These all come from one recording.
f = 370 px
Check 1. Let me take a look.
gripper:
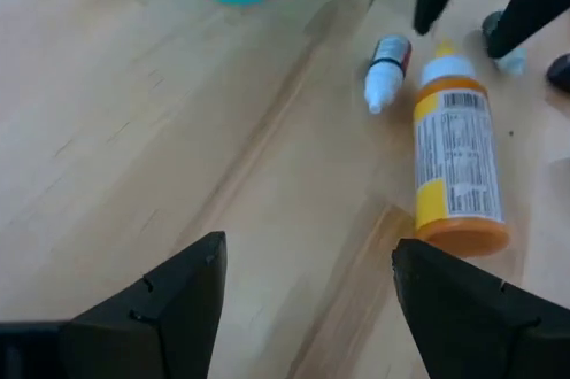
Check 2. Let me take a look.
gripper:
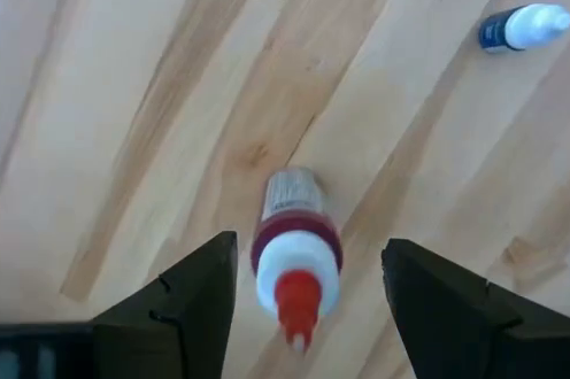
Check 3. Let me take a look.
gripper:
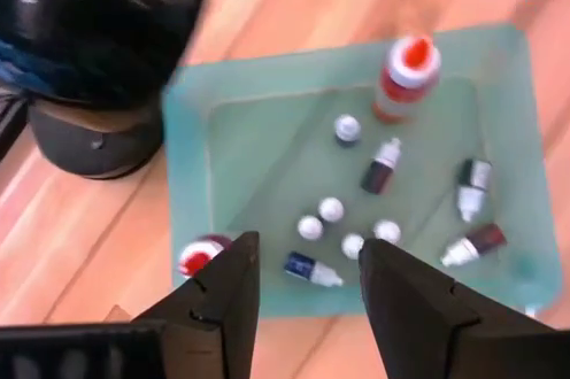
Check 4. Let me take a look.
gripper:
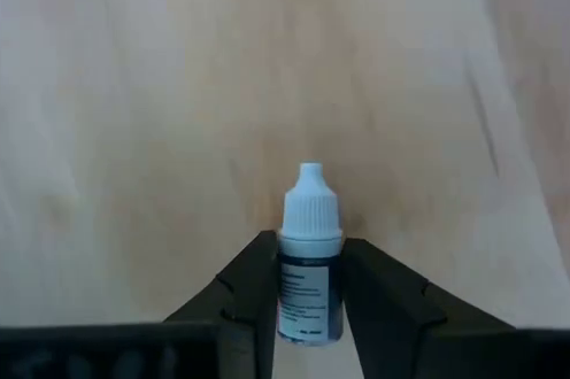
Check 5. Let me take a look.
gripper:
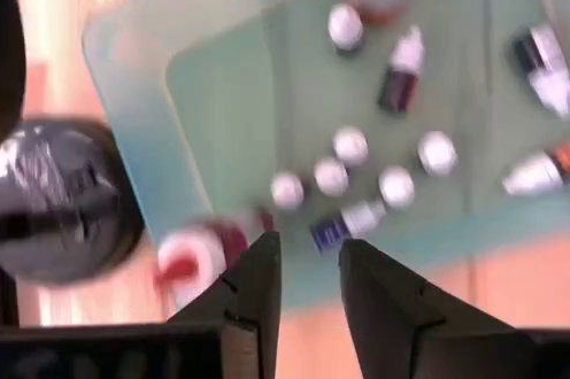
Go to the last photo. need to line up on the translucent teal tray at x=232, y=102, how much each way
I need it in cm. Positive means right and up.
[-4.3, +2.2]
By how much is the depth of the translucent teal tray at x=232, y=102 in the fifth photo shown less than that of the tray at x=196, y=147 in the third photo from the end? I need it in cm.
8.6
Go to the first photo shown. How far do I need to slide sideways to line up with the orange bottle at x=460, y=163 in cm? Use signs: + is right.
+6.5
